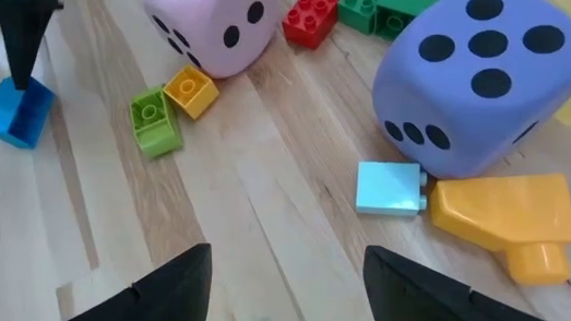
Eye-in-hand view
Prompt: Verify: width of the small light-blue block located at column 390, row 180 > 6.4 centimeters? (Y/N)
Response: N

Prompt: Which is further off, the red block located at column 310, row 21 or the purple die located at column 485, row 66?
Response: the red block

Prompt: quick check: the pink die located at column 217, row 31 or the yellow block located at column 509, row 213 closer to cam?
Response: the yellow block

